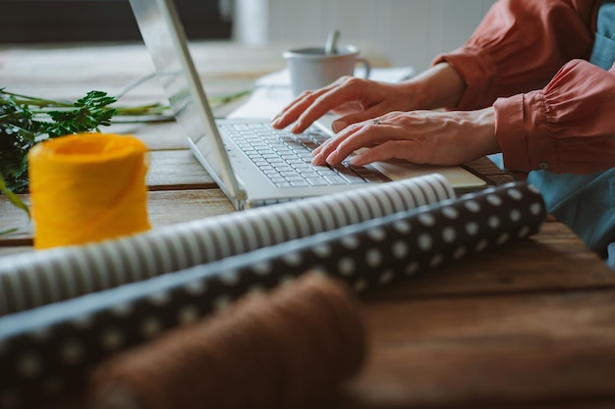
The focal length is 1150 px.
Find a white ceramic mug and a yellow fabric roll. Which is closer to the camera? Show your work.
White ceramic mug: pixel (321, 67), depth ~ 147.4 cm
Yellow fabric roll: pixel (87, 188), depth ~ 89.2 cm
Compare the depths: 89.2 < 147.4
Closer: yellow fabric roll
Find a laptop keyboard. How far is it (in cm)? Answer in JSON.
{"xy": [294, 156], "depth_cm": 116.3}
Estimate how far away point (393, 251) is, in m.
0.88
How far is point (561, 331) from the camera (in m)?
0.84
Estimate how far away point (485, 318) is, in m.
0.86
